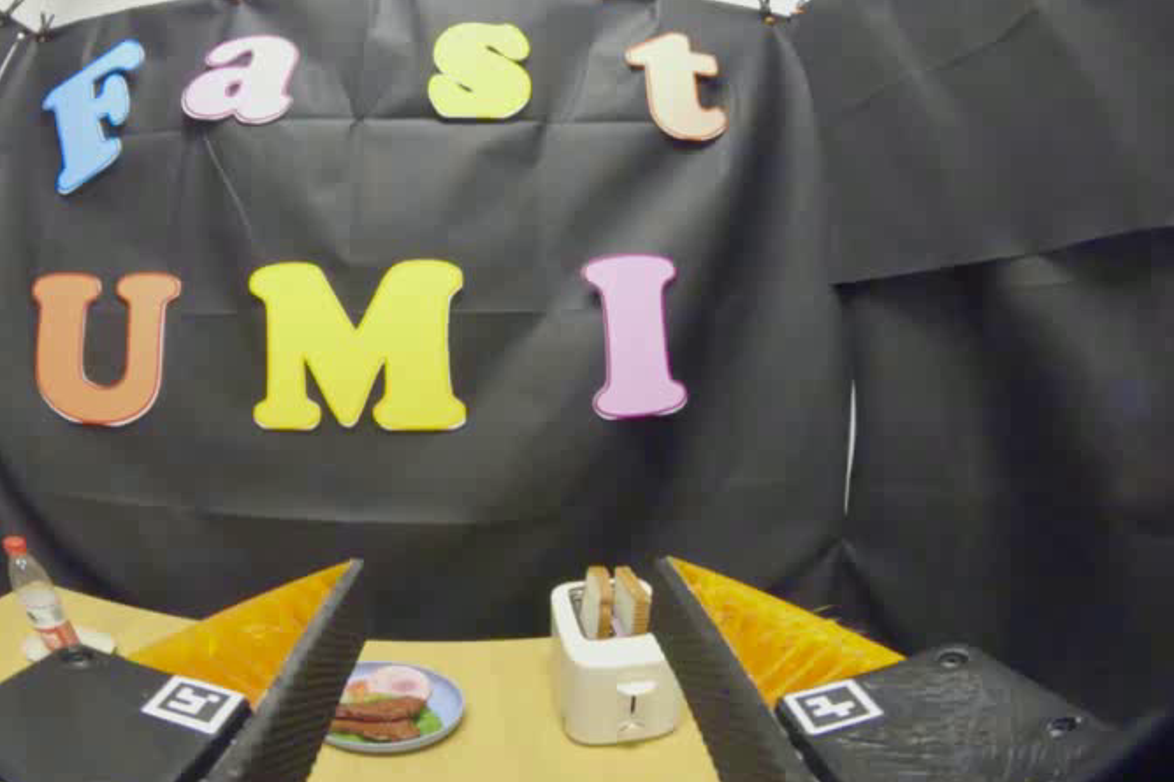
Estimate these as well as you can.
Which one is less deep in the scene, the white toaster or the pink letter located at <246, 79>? The white toaster, by the look of it.
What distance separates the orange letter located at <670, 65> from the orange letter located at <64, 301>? roughly 126 centimetres
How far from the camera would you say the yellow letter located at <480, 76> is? It's 95 centimetres away.
